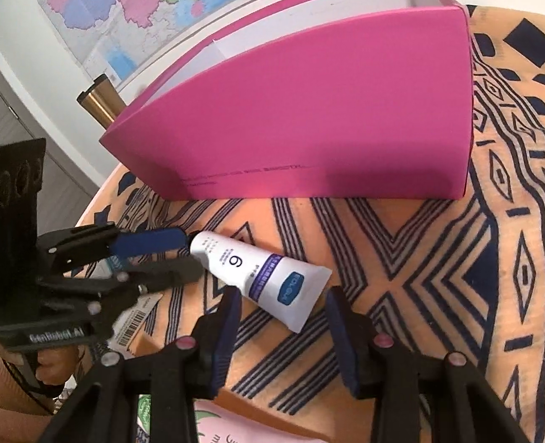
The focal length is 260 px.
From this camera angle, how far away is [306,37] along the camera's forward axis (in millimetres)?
80

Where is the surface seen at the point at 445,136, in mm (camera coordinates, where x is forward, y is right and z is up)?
(92, 76, 39)

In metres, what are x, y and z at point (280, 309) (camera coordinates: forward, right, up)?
(0.125, 0.004, -0.044)

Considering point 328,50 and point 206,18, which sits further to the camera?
point 206,18

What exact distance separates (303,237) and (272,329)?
0.191 feet

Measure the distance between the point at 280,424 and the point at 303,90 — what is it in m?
0.15

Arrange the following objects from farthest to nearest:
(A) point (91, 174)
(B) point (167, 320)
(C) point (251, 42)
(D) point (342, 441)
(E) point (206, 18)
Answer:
(A) point (91, 174) > (E) point (206, 18) > (C) point (251, 42) > (B) point (167, 320) > (D) point (342, 441)

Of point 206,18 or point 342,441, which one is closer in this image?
point 342,441

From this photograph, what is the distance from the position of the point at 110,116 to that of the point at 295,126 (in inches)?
19.41

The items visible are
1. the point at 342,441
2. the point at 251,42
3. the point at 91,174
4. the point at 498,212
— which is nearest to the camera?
the point at 342,441

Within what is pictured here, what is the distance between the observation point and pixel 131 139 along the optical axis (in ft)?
0.60

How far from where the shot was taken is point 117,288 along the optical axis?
11.1 cm

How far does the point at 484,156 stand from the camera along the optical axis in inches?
4.77

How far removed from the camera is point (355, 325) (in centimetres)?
8.4

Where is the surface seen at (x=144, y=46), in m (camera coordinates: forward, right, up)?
(0.417, -0.281, 0.381)

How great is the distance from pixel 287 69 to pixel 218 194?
14.0cm

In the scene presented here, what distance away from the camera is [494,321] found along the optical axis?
0.07 m

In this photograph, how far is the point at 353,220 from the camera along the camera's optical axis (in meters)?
0.15

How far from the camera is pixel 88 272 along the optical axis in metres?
0.28

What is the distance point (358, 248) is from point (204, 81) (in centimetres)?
11.9

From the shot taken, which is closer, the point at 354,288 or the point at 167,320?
the point at 354,288

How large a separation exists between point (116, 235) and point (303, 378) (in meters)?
0.16

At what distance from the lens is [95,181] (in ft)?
4.01
